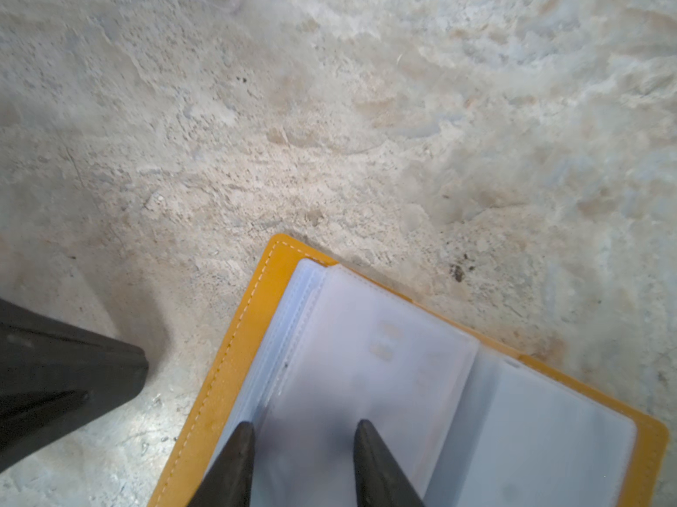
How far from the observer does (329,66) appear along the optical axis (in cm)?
13.0

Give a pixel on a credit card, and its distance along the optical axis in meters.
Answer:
[387, 347], 0.098 meters

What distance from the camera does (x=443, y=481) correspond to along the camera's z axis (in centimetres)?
9.6

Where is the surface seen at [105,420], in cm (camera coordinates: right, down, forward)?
(-8.3, 5.6, 9.1)

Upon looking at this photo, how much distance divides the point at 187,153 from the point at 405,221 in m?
0.092

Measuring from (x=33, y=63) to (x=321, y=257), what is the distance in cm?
13.8

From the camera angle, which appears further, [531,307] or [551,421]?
[531,307]

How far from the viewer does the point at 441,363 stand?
10.0 centimetres

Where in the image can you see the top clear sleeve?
(348, 315)

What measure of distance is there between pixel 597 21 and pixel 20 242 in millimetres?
259

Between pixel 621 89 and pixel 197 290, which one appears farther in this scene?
pixel 621 89

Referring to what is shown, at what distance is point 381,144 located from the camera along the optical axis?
0.128 metres

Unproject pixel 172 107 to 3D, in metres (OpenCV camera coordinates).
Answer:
(-0.069, -0.055, 0.115)

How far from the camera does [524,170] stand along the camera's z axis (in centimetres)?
13.8

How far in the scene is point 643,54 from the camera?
0.157 m

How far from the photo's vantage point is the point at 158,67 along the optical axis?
116 mm

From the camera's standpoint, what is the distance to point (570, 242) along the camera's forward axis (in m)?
0.136

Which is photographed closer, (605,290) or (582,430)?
(582,430)

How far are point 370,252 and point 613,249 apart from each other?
10.2 cm
